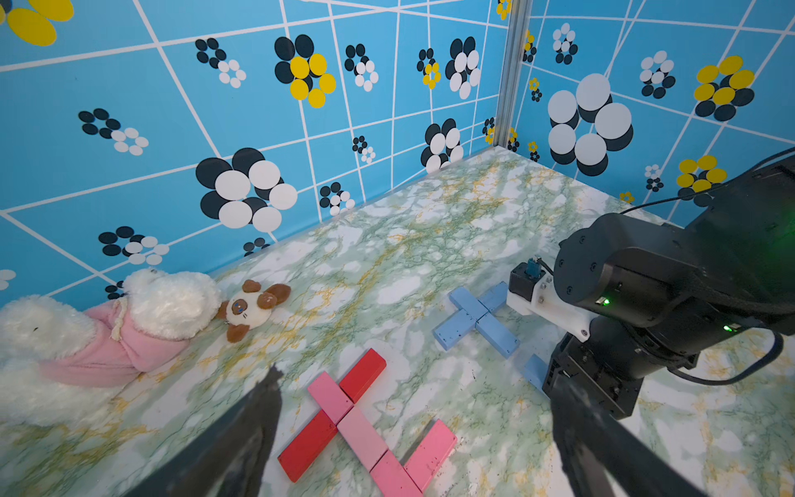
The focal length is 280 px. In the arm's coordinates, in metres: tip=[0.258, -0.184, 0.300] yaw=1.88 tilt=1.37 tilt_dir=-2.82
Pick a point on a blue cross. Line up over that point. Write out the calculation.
Blue cross: at (478, 315)
Going straight down, the gripper lands: below the image
Offset right in the image ≈ 0.094 m
Offset up in the image ≈ 0.223 m
Image right, in the arm's axes = (cos(yaw), sin(yaw)) = (cos(1.88), sin(1.88)) = (-0.304, 0.953)
Image up, in the arm's axes = (-sin(yaw), cos(yaw)) = (-0.953, -0.304)
Move = offset right × image right + offset up × image up = 0.094 × (-0.304, 0.953) + 0.223 × (-0.953, -0.304) = (-0.241, 0.022) m
New position = tip + move = (0.258, -0.184) + (-0.241, 0.022) = (0.017, -0.162) m
Distance to move = √((-0.241)² + 0.022²) = 0.242 m
Lined up already (within 0.02 m)? 0.242 ≥ 0.02, so no
